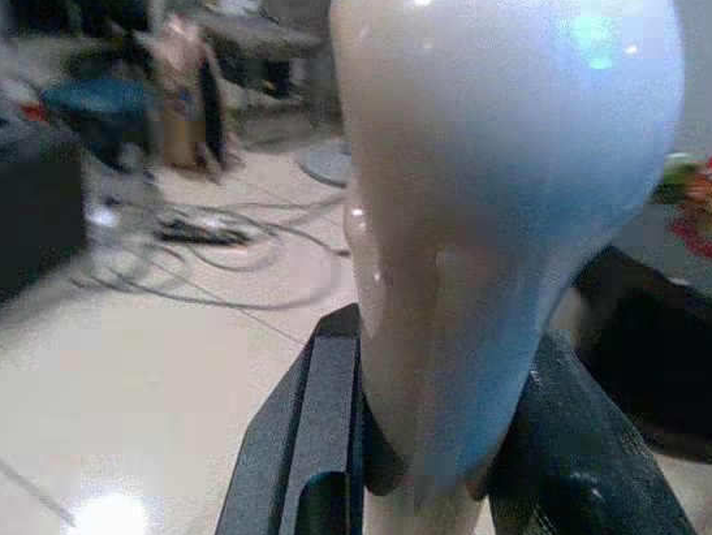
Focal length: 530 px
If you measured straight from the spot at pixel (4, 160) to the spot at pixel (289, 398) with a ruler, what would you get? Use cm. Answer in JSON.
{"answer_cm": 107.3}

What is the distance between the spot at pixel (710, 232) and the spot at pixel (440, 410), measured point to point? Use cm. Answer in JSON.
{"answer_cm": 123.5}

What's the additional depth of the spot at pixel (710, 232) compared with the spot at pixel (348, 348)? Use cm. Answer in JSON.
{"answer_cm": 98.9}

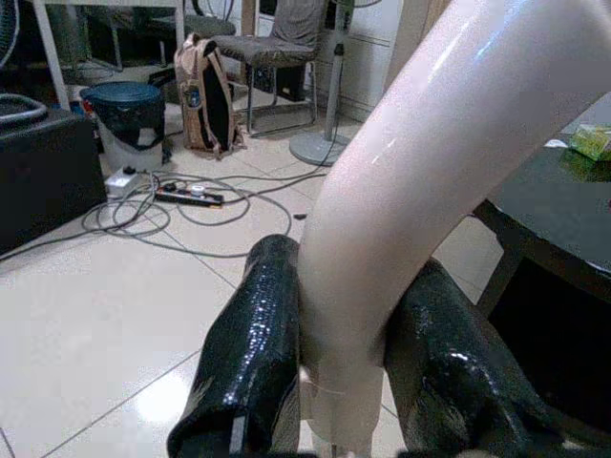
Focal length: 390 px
If you measured straight from the handle seen at (411, 211) to the spot at pixel (122, 323) with a ruler, what would you get? Use cm. Answer in JSON.
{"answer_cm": 93.6}

What is the distance between the spot at pixel (547, 233) and the spot at pixel (119, 383), measured point to point? Use cm. Answer in JSON.
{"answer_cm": 83.2}

What's the additional depth of the spot at pixel (94, 390) compared with the spot at pixel (334, 232)? Use cm. Answer in JSON.
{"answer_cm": 68.0}

